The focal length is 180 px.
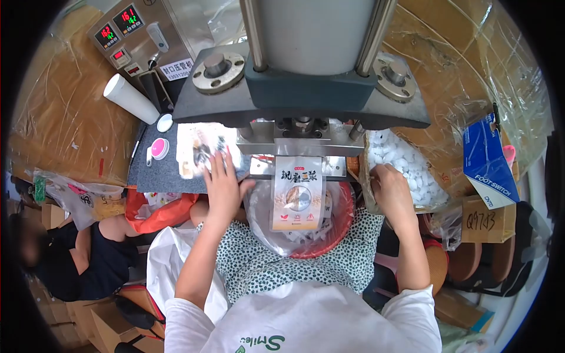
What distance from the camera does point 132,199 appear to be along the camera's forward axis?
533 mm

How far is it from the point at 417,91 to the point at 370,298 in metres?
1.182

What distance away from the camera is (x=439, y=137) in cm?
20.9

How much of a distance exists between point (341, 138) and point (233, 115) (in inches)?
7.66

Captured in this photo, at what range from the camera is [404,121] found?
13.1 cm

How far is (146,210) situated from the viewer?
1.893 ft

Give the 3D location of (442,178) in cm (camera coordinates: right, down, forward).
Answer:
(31.4, 0.3, 25.6)

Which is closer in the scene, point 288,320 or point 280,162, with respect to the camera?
point 288,320

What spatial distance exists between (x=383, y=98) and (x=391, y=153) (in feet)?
0.799

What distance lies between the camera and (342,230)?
21.61 inches

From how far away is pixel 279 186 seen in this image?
1.113 feet

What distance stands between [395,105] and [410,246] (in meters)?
0.232

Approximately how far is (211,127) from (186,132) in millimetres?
68

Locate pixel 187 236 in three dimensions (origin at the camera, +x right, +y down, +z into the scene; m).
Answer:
(-0.332, 0.203, 0.537)

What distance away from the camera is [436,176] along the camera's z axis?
10.60 inches

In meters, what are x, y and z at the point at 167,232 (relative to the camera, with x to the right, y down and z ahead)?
(-0.360, 0.170, 0.457)

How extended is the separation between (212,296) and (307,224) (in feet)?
1.408

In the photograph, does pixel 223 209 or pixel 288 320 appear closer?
pixel 288 320

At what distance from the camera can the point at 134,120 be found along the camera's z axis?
394 mm

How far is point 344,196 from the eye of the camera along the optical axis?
1.881ft
